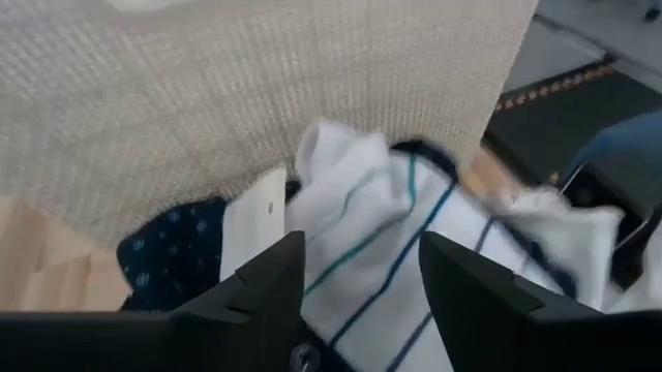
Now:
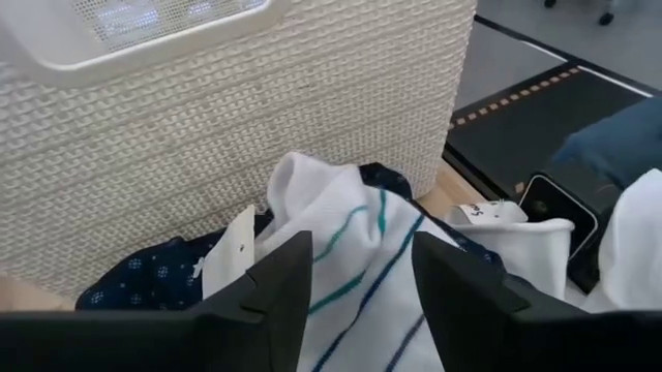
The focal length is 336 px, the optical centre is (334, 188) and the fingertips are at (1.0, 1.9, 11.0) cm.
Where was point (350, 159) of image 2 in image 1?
[392, 133]
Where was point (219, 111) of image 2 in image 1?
[272, 67]
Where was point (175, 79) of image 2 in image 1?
[233, 28]
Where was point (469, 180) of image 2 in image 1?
[504, 165]
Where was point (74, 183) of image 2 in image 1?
[122, 128]
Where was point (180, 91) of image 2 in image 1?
[236, 42]
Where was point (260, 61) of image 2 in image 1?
[320, 21]
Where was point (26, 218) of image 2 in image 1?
[72, 159]
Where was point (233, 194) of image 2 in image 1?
[272, 154]
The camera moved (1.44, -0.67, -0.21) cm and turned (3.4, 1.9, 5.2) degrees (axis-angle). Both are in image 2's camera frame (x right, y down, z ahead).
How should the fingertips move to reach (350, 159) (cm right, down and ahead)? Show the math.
Same point in image 1: (392, 133)
Lens distortion: small
Without the rotation = (392, 133) rotated by (-3.4, -1.9, -5.2) degrees = (376, 149)
Parallax in x = 376 − 350 = 26 px
Pixels from centre = 376 − 334 = 42 px
Depth = (focal length × move right − pixels from centre × move ahead) / parallax = (336 × 1.44 − 42 × (-0.21)) / 26 = (483.84 − (-8.82)) / 26 = 492.66 / 26 = 18.9 cm
Right of the camera = (x − centre x) × depth / focal length = (350 − 334) × 18.9 / 336 = 0.9 cm
Down from the camera = (y − centre y) × depth / focal length = (159 − 188) × 18.9 / 336 = -1.6 cm
Offset = (right, down, depth) − fingertips = (0.9, -1.6, 18.9) − (1.0, 1.9, 11.0) = (-0.1, -3.5, 7.9) cm
Between the fingers? no
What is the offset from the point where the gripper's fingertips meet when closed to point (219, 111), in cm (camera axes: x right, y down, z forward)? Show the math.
Same point in image 1: (272, 67)
Lens distortion: small
Without the rotation = (272, 67) rotated by (-3.4, -1.9, -5.2) degrees = (252, 95)
Parallax in x = 252 − 219 = 33 px
Pixels from centre = 252 − 334 = -82 px
Depth = (focal length × move right − pixels from centre × move ahead) / parallax = (336 × 1.44 − (-82) × (-0.21)) / 33 = (483.84 − 17.22) / 33 = 466.62 / 33 = 14.1 cm
Right of the camera = (x − centre x) × depth / focal length = (219 − 334) × 14.1 / 336 = -4.8 cm
Down from the camera = (y − centre y) × depth / focal length = (111 − 188) × 14.1 / 336 = -3.2 cm
Offset = (right, down, depth) − fingertips = (-4.8, -3.2, 14.1) − (1.0, 1.9, 11.0) = (-5.8, -5.1, 3.1) cm
Between the fingers? no
